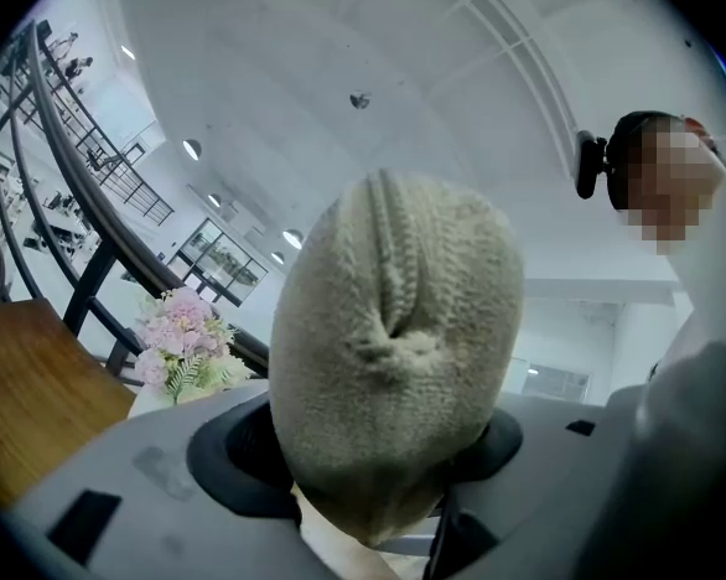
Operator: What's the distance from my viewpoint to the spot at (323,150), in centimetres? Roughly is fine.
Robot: I'd say 264 centimetres.
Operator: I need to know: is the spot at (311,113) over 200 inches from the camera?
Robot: no
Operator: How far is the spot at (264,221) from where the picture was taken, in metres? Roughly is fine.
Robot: It's about 5.00 metres away.
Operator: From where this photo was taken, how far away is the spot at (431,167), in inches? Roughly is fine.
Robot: 81 inches from the camera.
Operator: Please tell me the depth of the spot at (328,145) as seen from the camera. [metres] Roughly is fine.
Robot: That's 2.51 metres.
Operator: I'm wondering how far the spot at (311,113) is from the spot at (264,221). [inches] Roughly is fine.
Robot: Looks like 145 inches.
